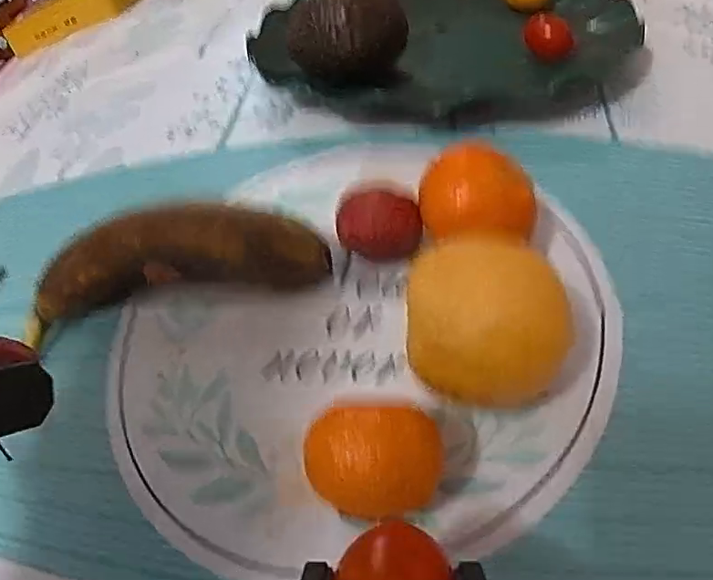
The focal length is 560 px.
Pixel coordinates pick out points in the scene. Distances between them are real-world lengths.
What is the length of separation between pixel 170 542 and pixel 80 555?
0.041m

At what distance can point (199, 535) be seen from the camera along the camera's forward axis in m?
0.169

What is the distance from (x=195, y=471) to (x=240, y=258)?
0.081 metres

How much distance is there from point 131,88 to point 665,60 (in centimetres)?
37.5

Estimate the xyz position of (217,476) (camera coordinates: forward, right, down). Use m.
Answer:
(0.182, -0.049, 0.063)

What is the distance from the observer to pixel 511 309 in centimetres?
14.6

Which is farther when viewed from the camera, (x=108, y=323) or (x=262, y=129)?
(x=262, y=129)

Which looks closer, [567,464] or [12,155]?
[567,464]

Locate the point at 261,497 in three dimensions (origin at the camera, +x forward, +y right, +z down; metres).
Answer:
(0.174, -0.032, 0.068)

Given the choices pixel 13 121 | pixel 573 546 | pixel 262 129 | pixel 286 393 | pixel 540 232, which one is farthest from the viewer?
pixel 13 121

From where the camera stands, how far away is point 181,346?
0.221 meters

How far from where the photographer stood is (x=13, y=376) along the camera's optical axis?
13.1cm

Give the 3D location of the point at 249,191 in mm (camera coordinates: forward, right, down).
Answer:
(273, -53, -50)

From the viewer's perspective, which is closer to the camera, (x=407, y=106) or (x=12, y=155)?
(x=407, y=106)

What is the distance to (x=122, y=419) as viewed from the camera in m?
0.206

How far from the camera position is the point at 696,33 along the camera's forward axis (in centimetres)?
32.0

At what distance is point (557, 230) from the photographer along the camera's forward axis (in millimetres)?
220

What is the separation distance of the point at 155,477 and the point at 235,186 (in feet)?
0.498

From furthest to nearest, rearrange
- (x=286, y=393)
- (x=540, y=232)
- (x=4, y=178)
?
(x=4, y=178) > (x=540, y=232) > (x=286, y=393)

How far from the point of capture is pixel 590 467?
0.516 ft

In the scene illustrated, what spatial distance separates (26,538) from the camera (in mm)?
182

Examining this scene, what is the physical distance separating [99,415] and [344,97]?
18.7cm

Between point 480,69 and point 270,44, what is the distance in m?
0.129
